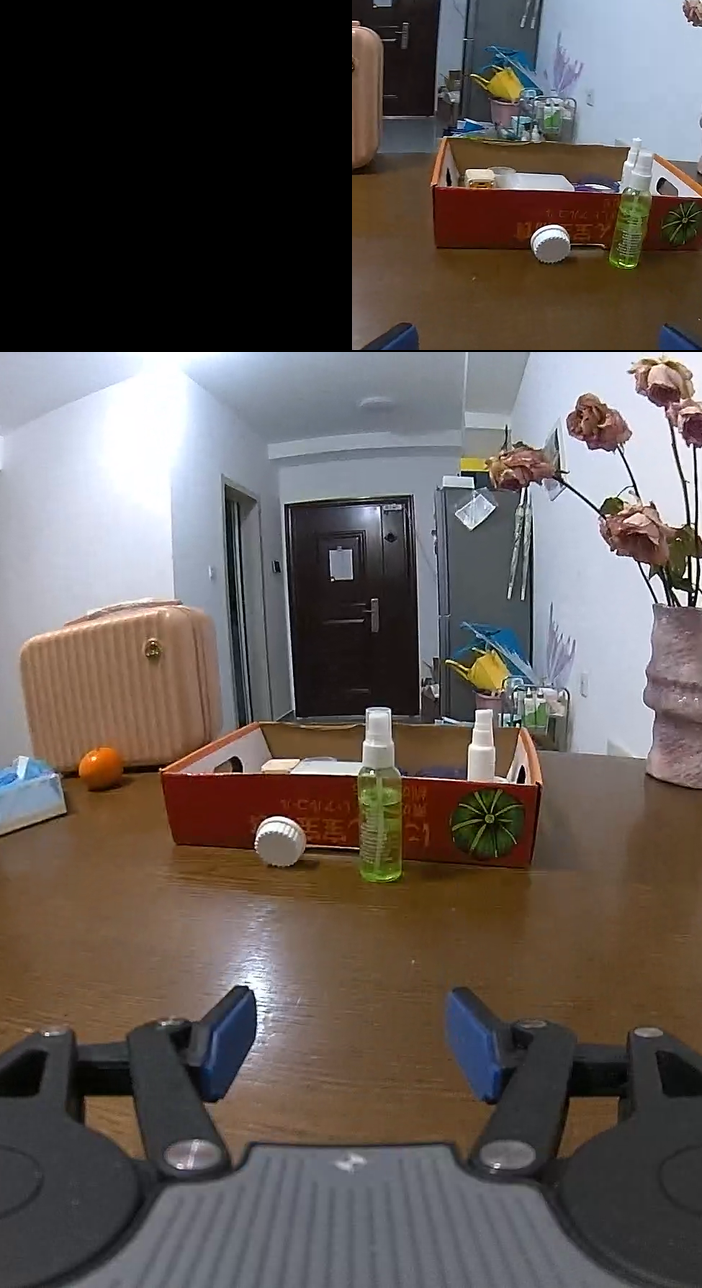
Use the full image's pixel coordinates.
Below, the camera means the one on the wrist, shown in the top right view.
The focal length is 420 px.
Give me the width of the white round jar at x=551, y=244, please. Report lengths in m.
That'd be about 0.041 m.
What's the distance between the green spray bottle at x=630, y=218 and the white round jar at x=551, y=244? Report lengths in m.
Roughly 0.086 m.
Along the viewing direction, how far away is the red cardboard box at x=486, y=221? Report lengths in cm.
Approximately 44.2 cm.
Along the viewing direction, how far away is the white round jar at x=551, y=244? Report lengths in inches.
Roughly 16.8 in from the viewpoint.
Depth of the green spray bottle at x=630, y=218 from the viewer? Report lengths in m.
0.425 m, roughly.
